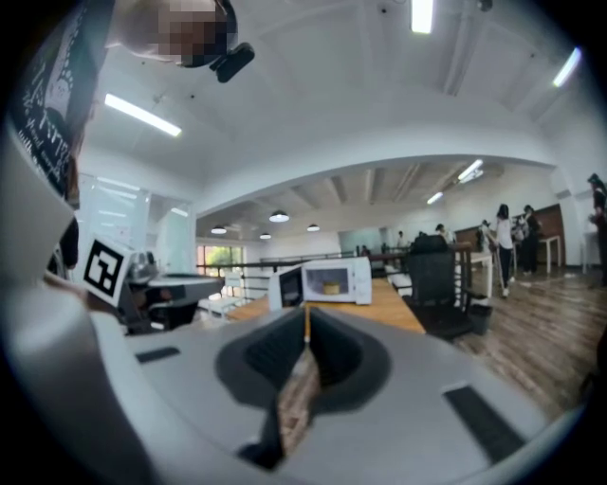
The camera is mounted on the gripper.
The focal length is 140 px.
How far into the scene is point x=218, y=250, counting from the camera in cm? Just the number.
626
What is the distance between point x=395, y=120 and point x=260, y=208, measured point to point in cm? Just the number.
592
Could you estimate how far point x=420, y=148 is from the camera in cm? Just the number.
136
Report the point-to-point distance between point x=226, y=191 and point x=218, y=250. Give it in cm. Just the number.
492
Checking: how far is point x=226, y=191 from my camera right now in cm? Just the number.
249
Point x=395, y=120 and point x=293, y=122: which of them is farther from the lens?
point x=293, y=122
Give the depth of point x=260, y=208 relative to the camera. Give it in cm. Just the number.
632
